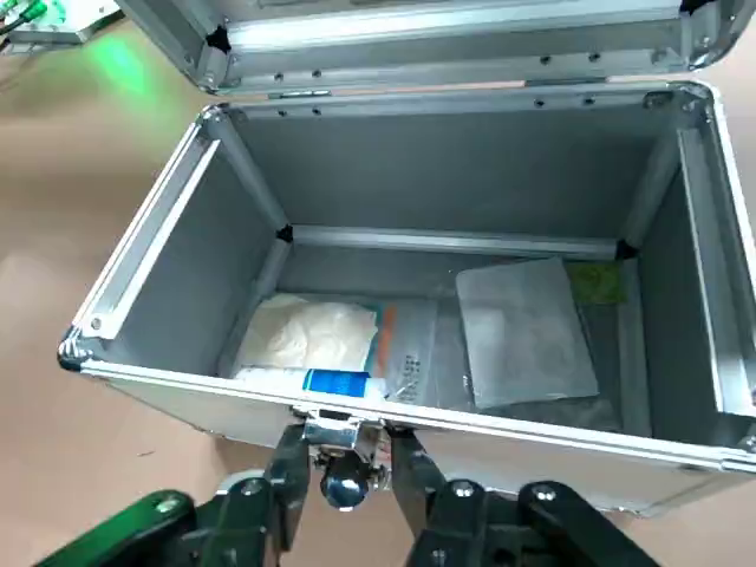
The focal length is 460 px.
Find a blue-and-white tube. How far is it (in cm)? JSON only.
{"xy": [337, 382], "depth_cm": 24.6}
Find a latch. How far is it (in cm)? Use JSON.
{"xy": [346, 440], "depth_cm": 14.5}
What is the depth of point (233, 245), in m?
0.280
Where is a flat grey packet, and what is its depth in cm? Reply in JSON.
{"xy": [526, 337], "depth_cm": 26.4}
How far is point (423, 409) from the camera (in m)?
0.143
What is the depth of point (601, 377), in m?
0.248
